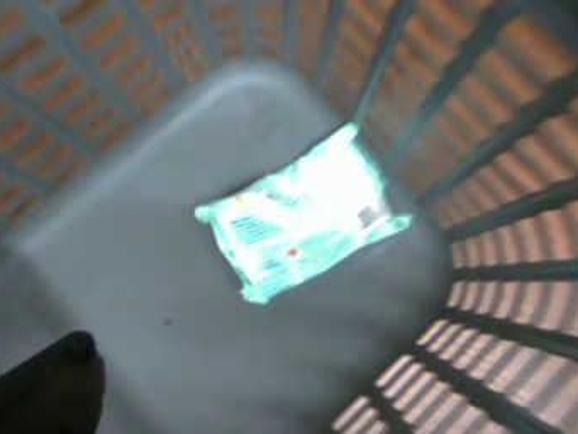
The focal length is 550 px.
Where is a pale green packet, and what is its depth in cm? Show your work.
Position in the image: (311, 212)
Edges: (227, 258), (379, 175)
Span in the image = sqrt((379 - 227)^2 + (258 - 175)^2) = 173 px
True span: about 11.6 cm
Distance = focal length * true span / span in the image = 550 * 11.6 / 173 = 36.9 cm
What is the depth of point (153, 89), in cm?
35.2
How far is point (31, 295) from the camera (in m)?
0.37
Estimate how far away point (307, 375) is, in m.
0.36
